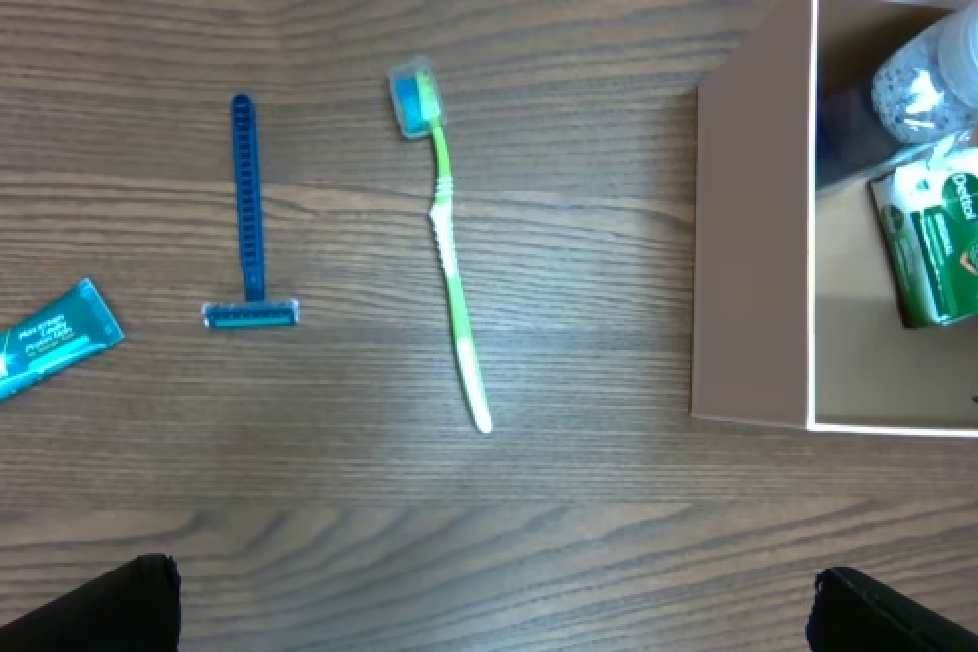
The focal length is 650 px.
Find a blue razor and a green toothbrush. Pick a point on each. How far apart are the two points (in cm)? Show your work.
Blue razor: at (255, 315), depth ≈ 30.5 cm
Green toothbrush: at (414, 96), depth ≈ 32.0 cm
Difference across the image ≈ 13.2 cm
Depth difference = 32.0 - 30.5 = 1.5 cm
Distance = √(difference across the image² + depth difference²) = √(13.2² + 1.5²) = 13.3 cm
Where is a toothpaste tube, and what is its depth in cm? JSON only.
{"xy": [70, 328], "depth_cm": 29.4}
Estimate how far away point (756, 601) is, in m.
0.348
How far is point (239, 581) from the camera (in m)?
0.309
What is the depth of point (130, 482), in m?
0.304
